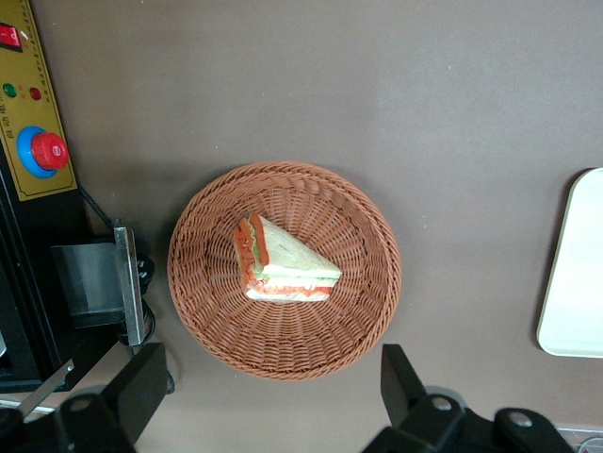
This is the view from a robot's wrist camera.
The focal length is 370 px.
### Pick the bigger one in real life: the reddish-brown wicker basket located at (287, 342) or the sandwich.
The reddish-brown wicker basket

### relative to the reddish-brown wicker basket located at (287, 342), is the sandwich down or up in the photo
Up

